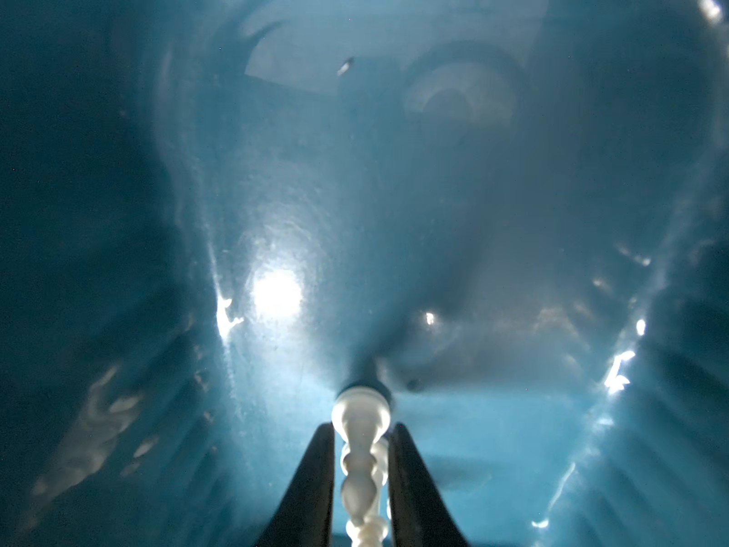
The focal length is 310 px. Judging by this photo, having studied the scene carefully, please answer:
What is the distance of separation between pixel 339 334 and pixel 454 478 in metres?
0.080

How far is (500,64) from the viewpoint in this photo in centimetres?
6.7

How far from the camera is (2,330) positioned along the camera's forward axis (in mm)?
48

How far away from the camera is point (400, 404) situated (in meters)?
0.110

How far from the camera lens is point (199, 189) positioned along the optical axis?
0.259 feet

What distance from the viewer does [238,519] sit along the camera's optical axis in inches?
5.06

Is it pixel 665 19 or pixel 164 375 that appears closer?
pixel 665 19

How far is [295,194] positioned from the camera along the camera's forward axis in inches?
3.15

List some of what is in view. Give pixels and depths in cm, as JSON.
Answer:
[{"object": "slim white chessman", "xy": [361, 416], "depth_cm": 10.1}]

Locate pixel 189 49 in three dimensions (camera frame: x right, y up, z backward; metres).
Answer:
(-0.038, 0.045, -0.065)

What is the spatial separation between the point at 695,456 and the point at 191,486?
0.489 ft

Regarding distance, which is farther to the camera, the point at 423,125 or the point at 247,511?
the point at 247,511

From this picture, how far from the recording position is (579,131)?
0.072m

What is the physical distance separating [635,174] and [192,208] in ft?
0.371

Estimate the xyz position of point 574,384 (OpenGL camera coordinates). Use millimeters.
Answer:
(71, -35, -104)

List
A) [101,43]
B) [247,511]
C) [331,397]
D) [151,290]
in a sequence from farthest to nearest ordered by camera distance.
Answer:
1. [247,511]
2. [331,397]
3. [151,290]
4. [101,43]

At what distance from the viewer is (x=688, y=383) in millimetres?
87
